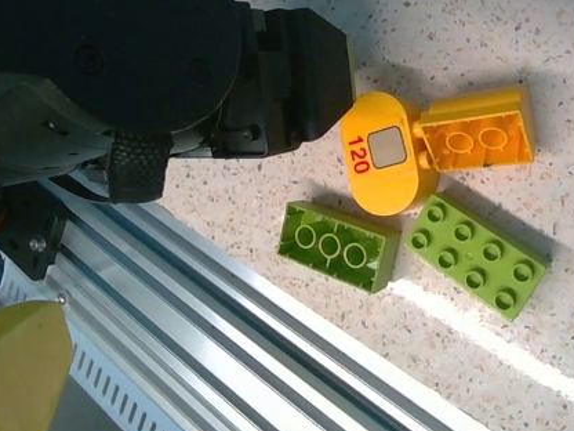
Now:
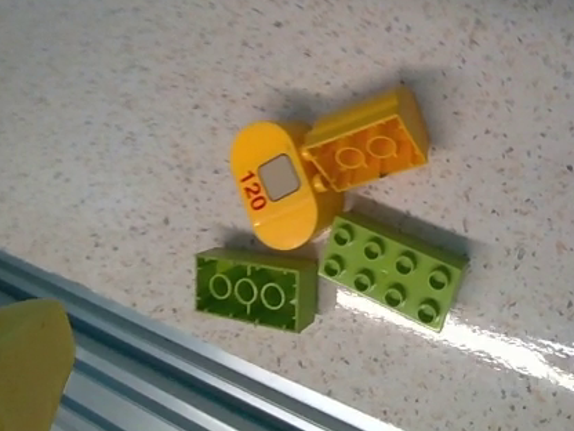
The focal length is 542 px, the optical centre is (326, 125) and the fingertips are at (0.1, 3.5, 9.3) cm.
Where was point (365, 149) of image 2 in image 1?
[476, 137]
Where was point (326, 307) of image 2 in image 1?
[399, 276]
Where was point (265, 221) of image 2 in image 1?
[364, 185]
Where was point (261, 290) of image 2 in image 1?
[344, 248]
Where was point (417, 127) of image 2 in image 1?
[530, 127]
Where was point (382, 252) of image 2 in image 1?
[472, 236]
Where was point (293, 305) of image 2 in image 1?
[371, 268]
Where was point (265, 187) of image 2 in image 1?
[371, 153]
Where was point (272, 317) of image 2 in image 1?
[350, 274]
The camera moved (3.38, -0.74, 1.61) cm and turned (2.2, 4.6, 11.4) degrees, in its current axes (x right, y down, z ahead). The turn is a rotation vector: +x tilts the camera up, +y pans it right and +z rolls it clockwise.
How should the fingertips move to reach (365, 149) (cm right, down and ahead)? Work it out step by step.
In image 1: (476, 137)
Lens distortion: small
With the camera's turn undone = (476, 137) rotated by (-2.2, -4.6, -11.4) degrees = (432, 132)
Shift in x = 432 - 365 = 67 px
Pixels from centre = 432 - 326 = 106 px
Depth = (focal length · move right - pixels from centre · move ahead) / shift = (542 · 3.38 - 106 · 1.61) / 67 = (1831.96 - 170.66) / 67 = 1661.3 / 67 = 24.8 cm
Right of the camera = (x - centre x) · depth / focal length = (365 - 326) · 24.8 / 542 = 1.8 cm
Down from the camera = (y - centre y) · depth / focal length = (149 - 125) · 24.8 / 542 = 1.1 cm
From the fingertips = (right, down, depth) - fingertips = (1.8, 1.1, 24.8) - (0.1, 3.5, 9.3) = (1.7, -2.4, 15.5) cm
Is that point where the fingertips would close? no
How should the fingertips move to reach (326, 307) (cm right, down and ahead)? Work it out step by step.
In image 1: (399, 276)
Lens distortion: small
With the camera's turn undone = (399, 276) rotated by (-2.2, -4.6, -11.4) degrees = (386, 284)
Shift in x = 386 - 326 = 60 px
Pixels from centre = 386 - 326 = 60 px
Depth = (focal length · move right - pixels from centre · move ahead) / shift = (542 · 3.38 - 60 · 1.61) / 60 = (1831.96 - 96.6) / 60 = 1735.36 / 60 = 28.9 cm
Right of the camera = (x - centre x) · depth / focal length = (326 - 326) · 28.9 / 542 = 0.0 cm
Down from the camera = (y - centre y) · depth / focal length = (307 - 125) · 28.9 / 542 = 9.7 cm
From the fingertips = (right, down, depth) - fingertips = (0.0, 9.7, 28.9) - (0.1, 3.5, 9.3) = (-0.1, 6.2, 19.6) cm
Is that point where the fingertips would close? no
